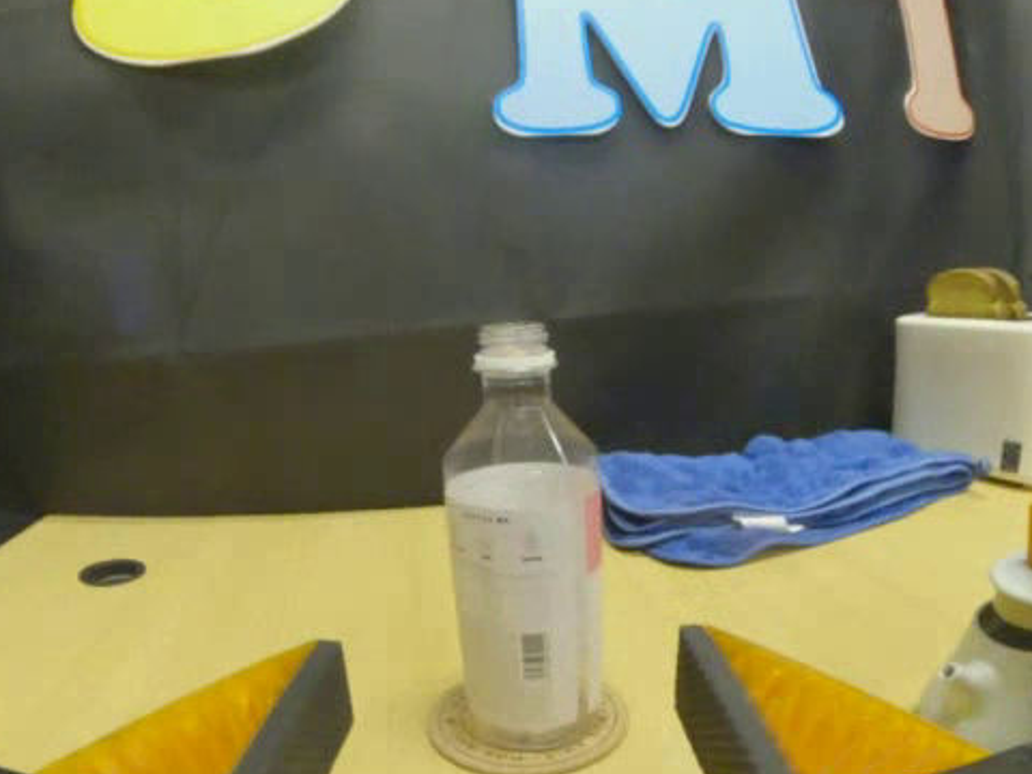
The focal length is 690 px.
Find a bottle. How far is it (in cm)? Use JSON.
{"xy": [523, 493], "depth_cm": 25.0}
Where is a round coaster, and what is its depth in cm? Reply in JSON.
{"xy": [484, 757], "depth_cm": 26.0}
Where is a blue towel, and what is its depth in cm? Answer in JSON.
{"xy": [706, 510], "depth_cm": 50.1}
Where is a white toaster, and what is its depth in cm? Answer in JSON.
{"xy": [992, 375], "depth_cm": 53.5}
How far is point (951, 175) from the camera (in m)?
0.695
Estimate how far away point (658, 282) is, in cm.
63.6
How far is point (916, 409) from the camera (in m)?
0.635
